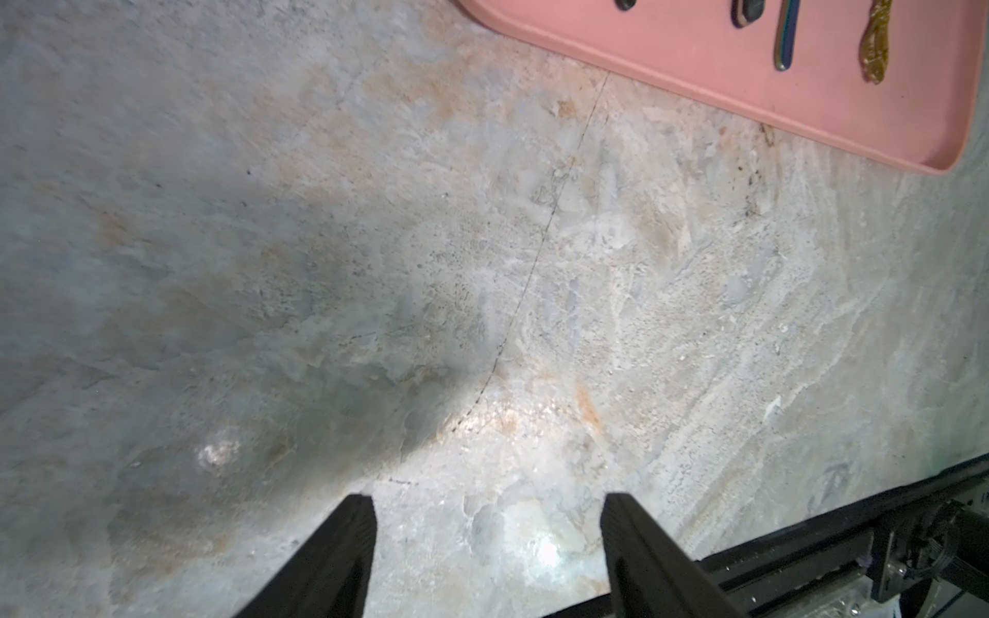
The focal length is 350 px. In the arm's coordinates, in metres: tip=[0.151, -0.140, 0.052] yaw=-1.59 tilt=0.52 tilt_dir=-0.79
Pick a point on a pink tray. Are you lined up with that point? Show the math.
Pink tray: pixel (675, 44)
Spot straight below the gripper: (447, 437)
Gap right in the image ≈ 0.104 m
Gap up in the image ≈ 0.155 m
Image right, in the arm's axes = (cos(yaw), sin(yaw)) = (cos(-1.59), sin(-1.59)) = (-0.019, -1.000)
Image up, in the arm's axes = (-sin(yaw), cos(yaw)) = (1.000, -0.019)
Move = gap right × image right + gap up × image up = 0.104 × (-0.019, -1.000) + 0.155 × (1.000, -0.019) = (0.153, -0.107) m
Goal = tip + move = (0.151, -0.140) + (0.153, -0.107) = (0.304, -0.247) m
Length of the move = √(0.153² + (-0.107)²) = 0.187 m
Lined up (within 0.02 m)? 0.187 ≥ 0.02, so no
